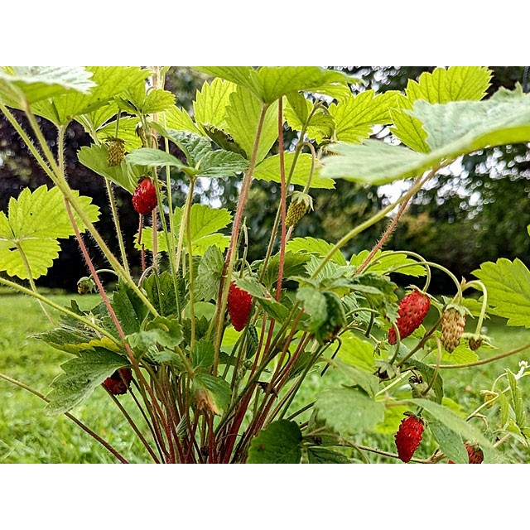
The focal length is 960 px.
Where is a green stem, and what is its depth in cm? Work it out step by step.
Position in the image: (233, 241)
Edge pixels: (213, 373), (265, 104)
Size in pixels = sqrt((265 - 213)^2 + (373 - 104)^2) = 274 px
Physical size: about 8.1 cm
Depth = focal length * physical size / size in pixels = 960 * 8.1 / 274 = 28.4 cm
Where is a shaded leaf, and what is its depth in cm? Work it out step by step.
Position in the image: (82, 378)
Edge pixels: (47, 407), (113, 353)
Size in pixels = sqrt((113 - 47)^2 + (407 - 353)^2) = 85 px
Physical size: about 2.5 cm
Depth = focal length * physical size / size in pixels = 960 * 2.5 / 85 = 28.2 cm
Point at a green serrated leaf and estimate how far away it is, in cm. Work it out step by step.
Position in the image: (283, 79)
Edge pixels: (197, 68), (353, 81)
Size in pixels = sqrt((353 - 197)^2 + (81 - 68)^2) = 157 px
Physical size: about 4.2 cm
Depth = focal length * physical size / size in pixels = 960 * 4.2 / 157 = 25.7 cm
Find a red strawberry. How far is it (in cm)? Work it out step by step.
Position in the image: (410, 315)
Edge pixels: (392, 344), (422, 293)
Size in pixels = sqrt((422 - 392)^2 + (344 - 293)^2) = 59 px
Physical size: about 1.8 cm
Depth = focal length * physical size / size in pixels = 960 * 1.8 / 59 = 29.3 cm
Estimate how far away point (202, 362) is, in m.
0.28
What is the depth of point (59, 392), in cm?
27.3
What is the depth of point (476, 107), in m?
0.24
